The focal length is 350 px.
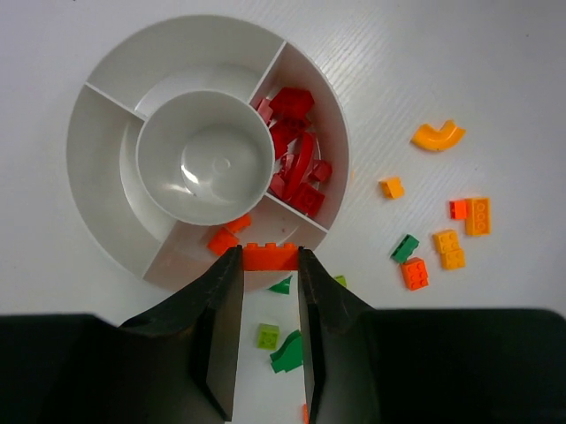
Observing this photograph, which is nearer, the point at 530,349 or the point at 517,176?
the point at 530,349

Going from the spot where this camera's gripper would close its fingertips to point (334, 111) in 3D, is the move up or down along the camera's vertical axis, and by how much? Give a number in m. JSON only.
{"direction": "up", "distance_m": 0.075}

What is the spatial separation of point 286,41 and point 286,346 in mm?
221

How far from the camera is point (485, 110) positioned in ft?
0.952

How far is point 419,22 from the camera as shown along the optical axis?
0.278 meters

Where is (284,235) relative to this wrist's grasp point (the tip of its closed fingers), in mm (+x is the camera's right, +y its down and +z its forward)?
(5, -2, 106)

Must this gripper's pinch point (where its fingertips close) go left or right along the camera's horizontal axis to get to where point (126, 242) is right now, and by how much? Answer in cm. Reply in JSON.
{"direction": "left", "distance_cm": 8.7}

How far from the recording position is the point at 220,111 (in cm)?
18.9

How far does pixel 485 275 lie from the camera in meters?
0.304

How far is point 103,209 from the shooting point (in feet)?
0.655

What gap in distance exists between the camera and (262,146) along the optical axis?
0.179 metres

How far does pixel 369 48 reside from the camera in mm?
276

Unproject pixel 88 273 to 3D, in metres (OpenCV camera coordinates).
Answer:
(-0.155, 0.048, 0.270)

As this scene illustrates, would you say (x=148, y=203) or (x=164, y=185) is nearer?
(x=164, y=185)

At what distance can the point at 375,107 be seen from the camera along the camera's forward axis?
0.920 feet

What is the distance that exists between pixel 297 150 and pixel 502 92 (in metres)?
0.194

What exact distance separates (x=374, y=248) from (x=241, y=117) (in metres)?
0.168

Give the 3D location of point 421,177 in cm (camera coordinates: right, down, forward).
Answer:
(11.3, -3.0, 29.0)

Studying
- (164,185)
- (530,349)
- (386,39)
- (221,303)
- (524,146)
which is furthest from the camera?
(524,146)

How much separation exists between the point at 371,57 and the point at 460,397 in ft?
0.950

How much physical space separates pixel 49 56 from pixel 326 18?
0.211m

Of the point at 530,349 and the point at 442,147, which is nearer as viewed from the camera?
the point at 530,349

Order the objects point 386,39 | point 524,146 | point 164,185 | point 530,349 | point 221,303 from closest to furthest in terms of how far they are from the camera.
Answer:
point 530,349 → point 221,303 → point 164,185 → point 386,39 → point 524,146

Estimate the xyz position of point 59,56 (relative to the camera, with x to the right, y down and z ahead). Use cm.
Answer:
(-16.7, -11.5, 25.3)

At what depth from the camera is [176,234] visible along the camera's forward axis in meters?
0.202

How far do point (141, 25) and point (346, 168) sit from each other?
194mm

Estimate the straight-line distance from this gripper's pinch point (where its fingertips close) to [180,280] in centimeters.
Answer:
8.0
